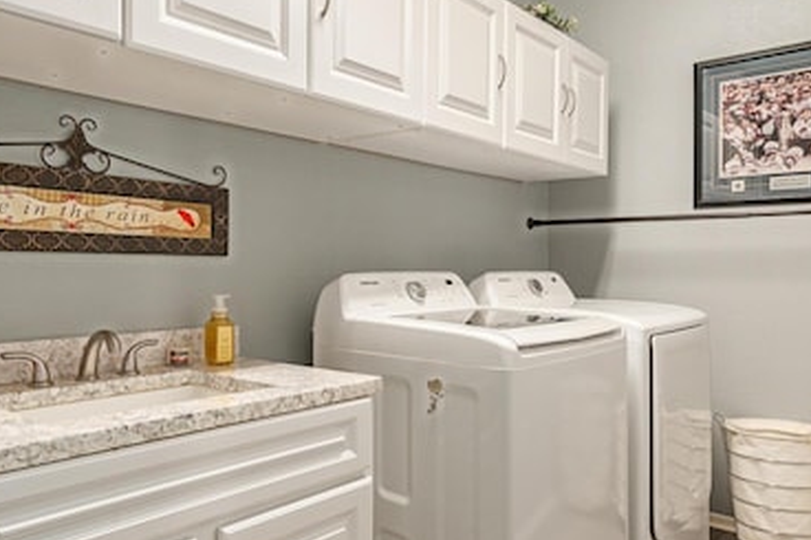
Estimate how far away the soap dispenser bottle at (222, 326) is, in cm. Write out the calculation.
Edges: (220, 294), (220, 368)
Physical size ≈ 19.3 cm
Size in pixels = 368 − 294 = 74 px
Focal length ≈ 650 px
Depth = focal length × physical size / size in pixels = 650 × 19.3 / 74 = 169.5 cm
